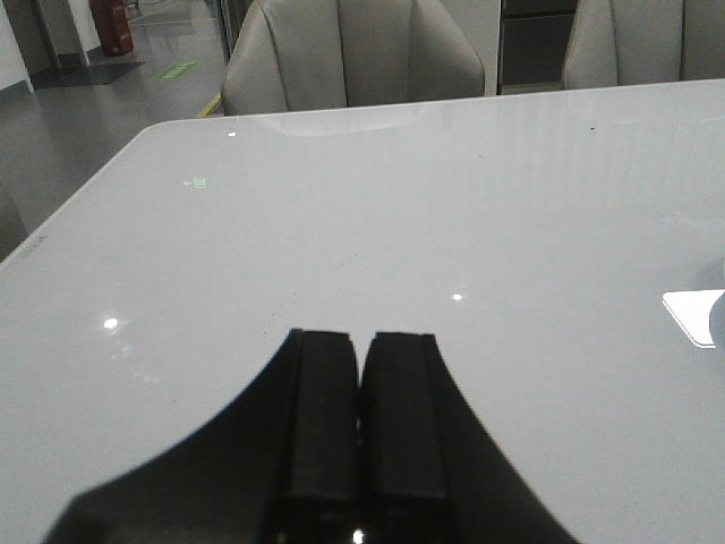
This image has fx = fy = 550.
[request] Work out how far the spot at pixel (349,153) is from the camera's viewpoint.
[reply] Somewhere near 27.5 in.
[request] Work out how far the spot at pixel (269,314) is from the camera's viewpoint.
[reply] Somewhere near 16.3 in.
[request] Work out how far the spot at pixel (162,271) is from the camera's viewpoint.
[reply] Somewhere near 18.9 in.
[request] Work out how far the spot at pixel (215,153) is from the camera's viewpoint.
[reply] Somewhere near 29.0 in.
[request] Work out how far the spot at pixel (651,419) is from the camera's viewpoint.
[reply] Somewhere near 11.9 in.
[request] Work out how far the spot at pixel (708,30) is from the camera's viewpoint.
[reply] Somewhere near 38.9 in.
